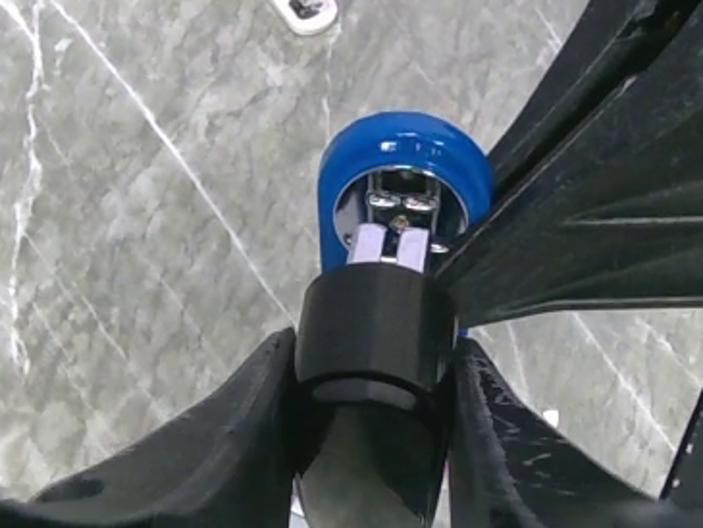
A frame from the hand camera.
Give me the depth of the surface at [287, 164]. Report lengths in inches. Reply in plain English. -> Along the camera's viewing axis, the surface at [287, 164] is 15.6 inches out.
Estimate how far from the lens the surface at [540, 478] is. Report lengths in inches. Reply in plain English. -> The estimated depth of the surface at [540, 478] from the camera is 3.1 inches.
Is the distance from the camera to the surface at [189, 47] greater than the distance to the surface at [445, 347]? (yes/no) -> yes
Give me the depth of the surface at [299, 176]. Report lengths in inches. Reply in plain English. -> Measured from the camera, the surface at [299, 176] is 15.6 inches away.
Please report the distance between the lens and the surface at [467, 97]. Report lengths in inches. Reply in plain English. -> In this image, the depth of the surface at [467, 97] is roughly 16.9 inches.
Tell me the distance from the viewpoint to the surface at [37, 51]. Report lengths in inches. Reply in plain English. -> The surface at [37, 51] is at a depth of 15.3 inches.
